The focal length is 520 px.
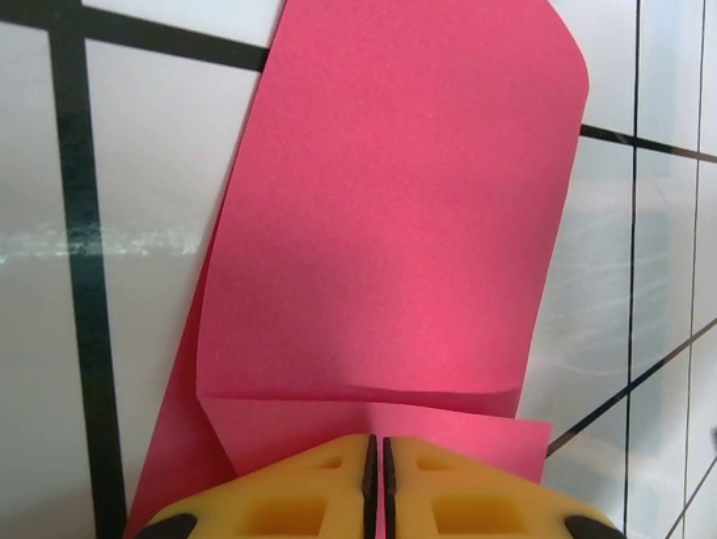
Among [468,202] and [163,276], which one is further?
[468,202]

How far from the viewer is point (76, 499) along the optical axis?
66mm

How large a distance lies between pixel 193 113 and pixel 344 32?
0.034m

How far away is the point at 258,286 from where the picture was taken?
83 mm

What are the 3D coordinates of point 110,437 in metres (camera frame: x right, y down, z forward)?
(-0.033, 0.022, 0.069)

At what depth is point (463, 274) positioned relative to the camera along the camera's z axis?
12.1 centimetres

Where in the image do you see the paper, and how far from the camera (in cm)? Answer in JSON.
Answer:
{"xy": [401, 215], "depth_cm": 10.5}

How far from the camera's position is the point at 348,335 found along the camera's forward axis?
3.81 inches

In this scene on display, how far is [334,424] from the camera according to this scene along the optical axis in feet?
0.311

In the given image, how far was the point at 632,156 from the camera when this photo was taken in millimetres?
199

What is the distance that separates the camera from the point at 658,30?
8.37 inches

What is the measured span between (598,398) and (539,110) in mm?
109

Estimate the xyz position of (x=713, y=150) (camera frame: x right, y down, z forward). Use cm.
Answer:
(20.6, -6.9, 29.2)

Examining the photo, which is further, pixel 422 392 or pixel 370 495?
pixel 422 392

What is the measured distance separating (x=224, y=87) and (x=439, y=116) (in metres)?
0.051

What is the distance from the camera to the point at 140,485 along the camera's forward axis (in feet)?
0.236

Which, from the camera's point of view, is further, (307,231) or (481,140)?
(481,140)

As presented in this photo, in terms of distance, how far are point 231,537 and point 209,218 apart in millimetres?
43
